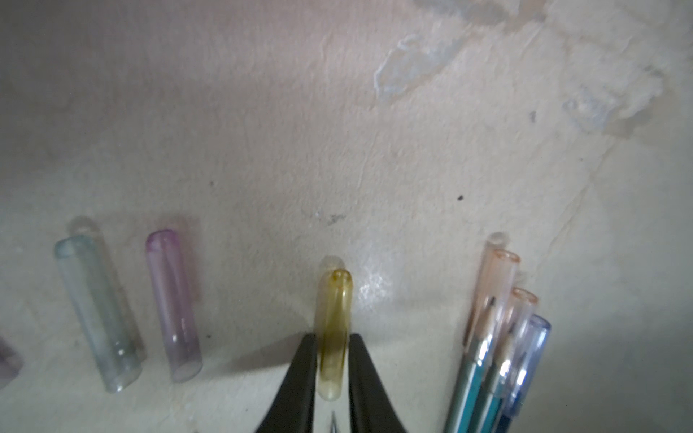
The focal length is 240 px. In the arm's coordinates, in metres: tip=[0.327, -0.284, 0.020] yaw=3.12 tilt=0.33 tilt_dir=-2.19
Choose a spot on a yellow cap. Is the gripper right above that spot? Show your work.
Yellow cap: pixel (333, 299)
Going straight down, the gripper lands at: (335, 346)
Offset right in the picture ≈ -0.001 m
Offset up in the picture ≈ 0.020 m
Picture right, in the arm's axes = (cos(yaw), sin(yaw)) = (cos(3.12), sin(3.12)) = (-1.000, 0.022)
Picture up, in the arm's axes = (-sin(yaw), cos(yaw)) = (-0.022, -1.000)
Move = offset right × picture right + offset up × picture up = -0.001 × (-1.000, 0.022) + 0.020 × (-0.022, -1.000) = (0.001, -0.020) m
Goal = tip + move = (0.327, -0.284) + (0.001, -0.020) = (0.328, -0.304) m
Length of the move = √(0.001² + (-0.020)²) = 0.02002 m
Lined up (within 0.02 m)? 0.02002 ≥ 0.02, so no
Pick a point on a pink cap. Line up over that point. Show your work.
Pink cap: pixel (173, 304)
Going straight down, the gripper lands at: (335, 346)
Offset right in the picture ≈ -0.054 m
Offset up in the picture ≈ 0.025 m
Picture right, in the arm's axes = (cos(yaw), sin(yaw)) = (cos(3.12), sin(3.12)) = (-1.000, 0.022)
Picture up, in the arm's axes = (-sin(yaw), cos(yaw)) = (-0.022, -1.000)
Move = offset right × picture right + offset up × picture up = -0.054 × (-1.000, 0.022) + 0.025 × (-0.022, -1.000) = (0.053, -0.026) m
Goal = tip + move = (0.327, -0.284) + (0.053, -0.026) = (0.380, -0.310) m
Length of the move = √(0.053² + (-0.026)²) = 0.059 m
Lined up to begin with (within 0.02 m)? 0.059 ≥ 0.02, so no
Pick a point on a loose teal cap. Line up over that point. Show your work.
Loose teal cap: pixel (97, 314)
Going straight down, the gripper lands at: (335, 346)
Offset right in the picture ≈ -0.078 m
Offset up in the picture ≈ 0.021 m
Picture right, in the arm's axes = (cos(yaw), sin(yaw)) = (cos(3.12), sin(3.12)) = (-1.000, 0.022)
Picture up, in the arm's axes = (-sin(yaw), cos(yaw)) = (-0.022, -1.000)
Move = offset right × picture right + offset up × picture up = -0.078 × (-1.000, 0.022) + 0.021 × (-0.022, -1.000) = (0.078, -0.023) m
Goal = tip + move = (0.327, -0.284) + (0.078, -0.023) = (0.405, -0.307) m
Length of the move = √(0.078² + (-0.023)²) = 0.081 m
Lined up to begin with (within 0.02 m)? 0.081 ≥ 0.02, so no
